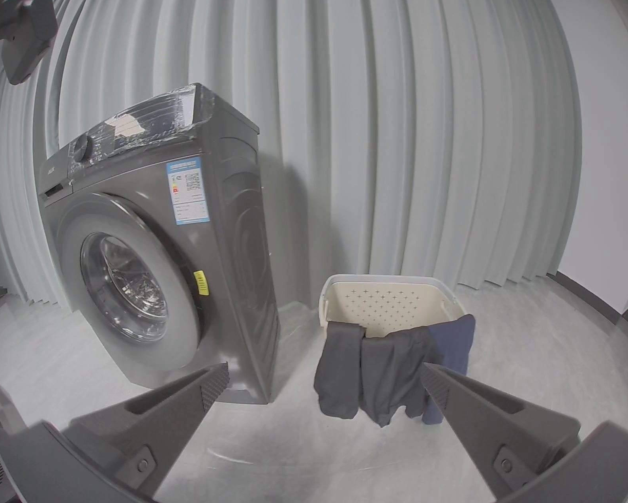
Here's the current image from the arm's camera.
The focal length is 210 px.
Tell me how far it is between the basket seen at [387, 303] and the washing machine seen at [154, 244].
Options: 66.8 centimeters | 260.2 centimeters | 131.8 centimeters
66.8 centimeters

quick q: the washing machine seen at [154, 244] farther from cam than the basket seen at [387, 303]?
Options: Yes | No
No

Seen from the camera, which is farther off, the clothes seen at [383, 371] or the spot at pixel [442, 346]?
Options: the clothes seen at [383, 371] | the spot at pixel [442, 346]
the clothes seen at [383, 371]

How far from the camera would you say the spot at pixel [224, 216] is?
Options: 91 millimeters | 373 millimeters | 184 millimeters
373 millimeters

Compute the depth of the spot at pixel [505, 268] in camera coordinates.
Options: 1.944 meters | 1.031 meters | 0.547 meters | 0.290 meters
1.031 meters

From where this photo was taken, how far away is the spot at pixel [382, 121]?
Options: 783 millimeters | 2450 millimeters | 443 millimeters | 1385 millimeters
783 millimeters

